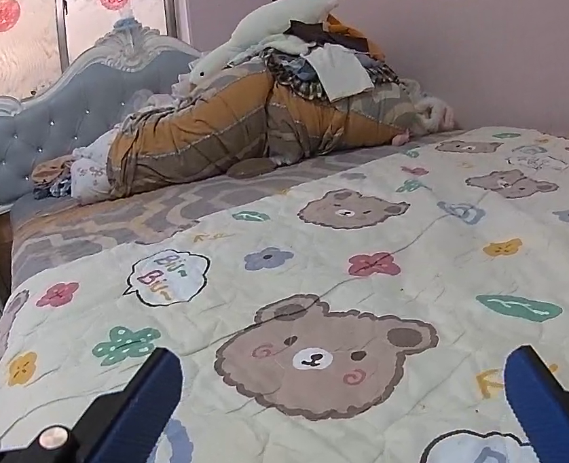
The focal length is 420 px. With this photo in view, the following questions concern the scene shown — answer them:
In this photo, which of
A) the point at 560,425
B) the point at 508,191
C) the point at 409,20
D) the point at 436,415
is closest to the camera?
the point at 560,425

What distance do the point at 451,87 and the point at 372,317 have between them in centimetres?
160.4

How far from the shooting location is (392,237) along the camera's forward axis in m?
0.69

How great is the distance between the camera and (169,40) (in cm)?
214.4

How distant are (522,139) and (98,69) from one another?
2.00 meters

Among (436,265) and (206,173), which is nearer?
(436,265)

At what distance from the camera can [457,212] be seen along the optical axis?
76.2 cm

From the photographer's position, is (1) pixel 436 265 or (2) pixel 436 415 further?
(1) pixel 436 265

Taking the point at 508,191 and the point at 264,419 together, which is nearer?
the point at 264,419

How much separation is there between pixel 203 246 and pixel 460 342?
514 millimetres

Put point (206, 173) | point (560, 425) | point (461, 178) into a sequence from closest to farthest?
point (560, 425), point (461, 178), point (206, 173)

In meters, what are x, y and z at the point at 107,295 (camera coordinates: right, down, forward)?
(-0.286, 0.100, 0.621)

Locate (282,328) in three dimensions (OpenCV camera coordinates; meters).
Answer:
(-0.003, 0.115, 0.488)

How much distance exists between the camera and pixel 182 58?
7.039ft

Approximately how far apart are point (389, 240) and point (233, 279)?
262 millimetres

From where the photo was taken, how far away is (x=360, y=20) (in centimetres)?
202.0

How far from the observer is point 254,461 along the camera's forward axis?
11.82 inches

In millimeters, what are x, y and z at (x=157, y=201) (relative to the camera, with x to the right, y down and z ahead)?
(-408, -94, 1288)

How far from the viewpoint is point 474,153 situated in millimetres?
1214

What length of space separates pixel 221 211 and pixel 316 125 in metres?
0.65

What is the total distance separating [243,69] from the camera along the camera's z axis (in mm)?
1467

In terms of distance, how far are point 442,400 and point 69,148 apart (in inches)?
81.11

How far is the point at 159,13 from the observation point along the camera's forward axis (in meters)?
2.27
